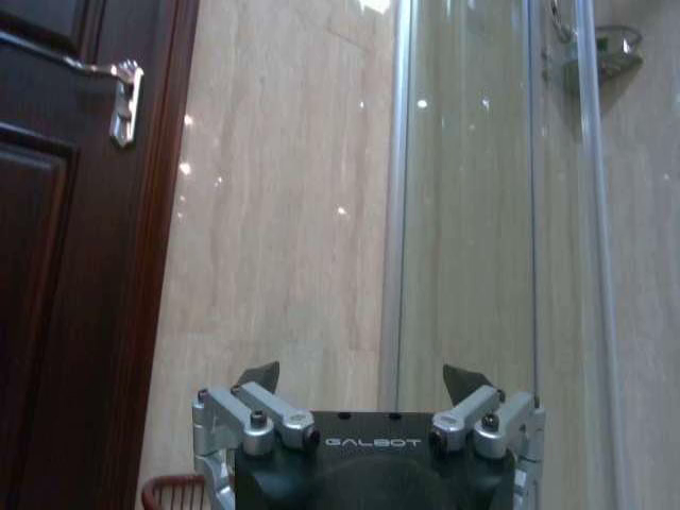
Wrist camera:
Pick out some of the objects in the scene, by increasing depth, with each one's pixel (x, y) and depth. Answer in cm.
1. glass shower door: [504, 275], 61.2 cm
2. dark wooden door: [84, 218], 69.9 cm

